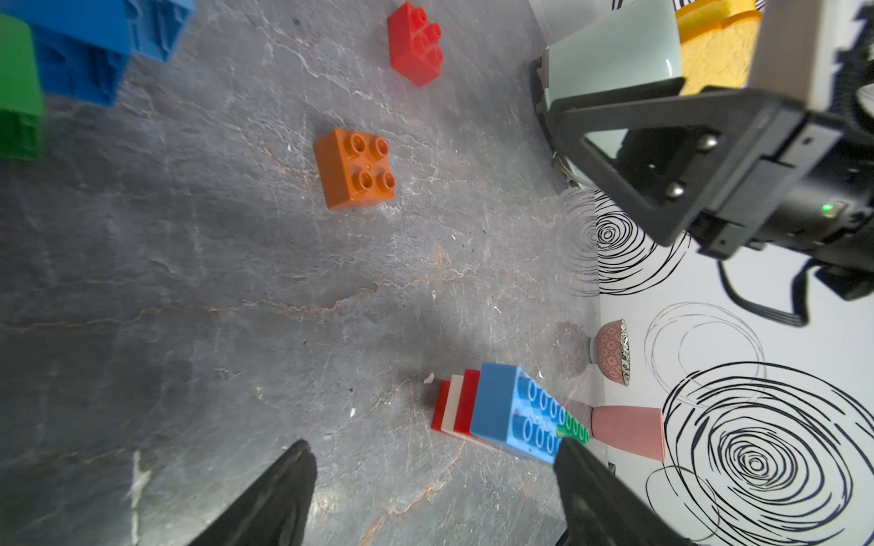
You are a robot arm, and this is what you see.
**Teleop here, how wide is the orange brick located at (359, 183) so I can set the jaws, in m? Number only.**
0.036

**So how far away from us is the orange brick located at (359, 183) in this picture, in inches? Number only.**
5.7

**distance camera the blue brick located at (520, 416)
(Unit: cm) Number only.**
13.8

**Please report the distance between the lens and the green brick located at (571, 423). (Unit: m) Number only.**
0.190

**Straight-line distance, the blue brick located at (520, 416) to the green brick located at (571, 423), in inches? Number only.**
2.9

